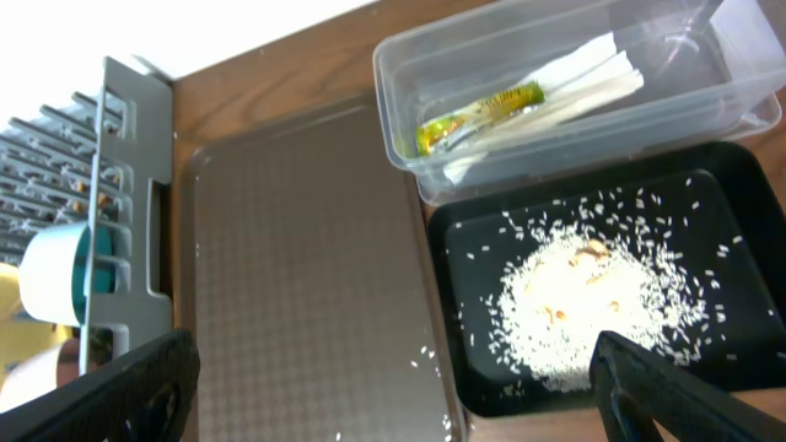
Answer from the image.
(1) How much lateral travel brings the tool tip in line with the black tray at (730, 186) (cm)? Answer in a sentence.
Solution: In the left-right direction, the black tray at (730, 186) is displaced from the claw by 29.2cm to the right.
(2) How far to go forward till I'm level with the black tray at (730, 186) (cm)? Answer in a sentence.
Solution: The approach depth from the fingertips to the black tray at (730, 186) is about 25.1cm.
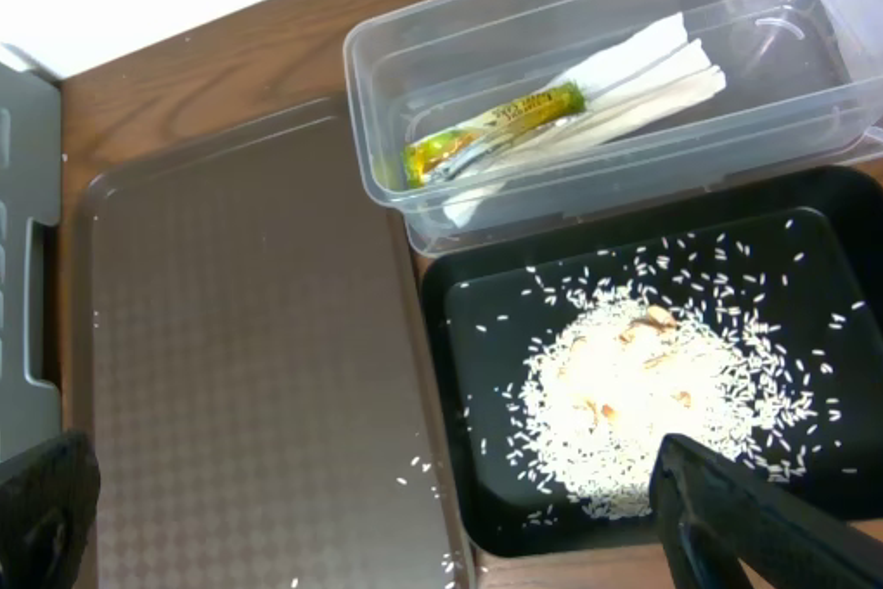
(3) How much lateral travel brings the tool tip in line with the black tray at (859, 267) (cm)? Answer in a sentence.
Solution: In the left-right direction, the black tray at (859, 267) is displaced from the claw by 29.5cm to the right.
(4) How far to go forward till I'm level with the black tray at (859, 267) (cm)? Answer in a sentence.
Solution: The approach depth from the fingertips to the black tray at (859, 267) is about 23.7cm.
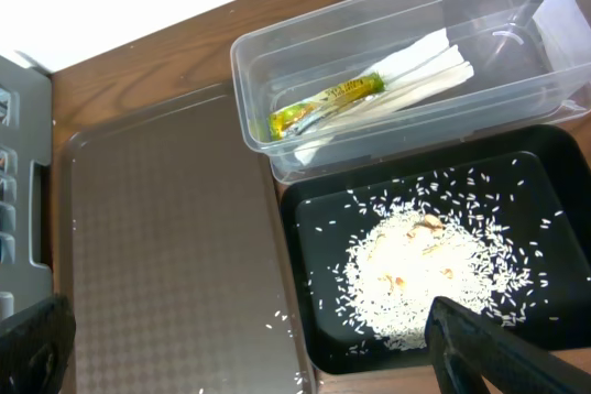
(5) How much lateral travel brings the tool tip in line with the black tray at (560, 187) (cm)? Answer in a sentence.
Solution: In the left-right direction, the black tray at (560, 187) is displaced from the claw by 29.5cm to the right.
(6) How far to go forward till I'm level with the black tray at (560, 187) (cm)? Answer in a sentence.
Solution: The approach depth from the fingertips to the black tray at (560, 187) is about 23.7cm.
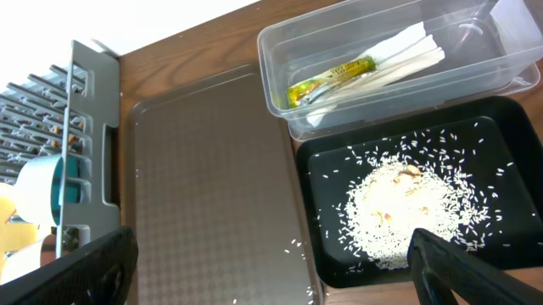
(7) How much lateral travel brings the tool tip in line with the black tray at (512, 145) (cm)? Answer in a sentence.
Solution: In the left-right direction, the black tray at (512, 145) is displaced from the claw by 29.6cm to the right.
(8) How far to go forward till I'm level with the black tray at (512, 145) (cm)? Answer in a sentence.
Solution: The approach depth from the fingertips to the black tray at (512, 145) is about 23.7cm.
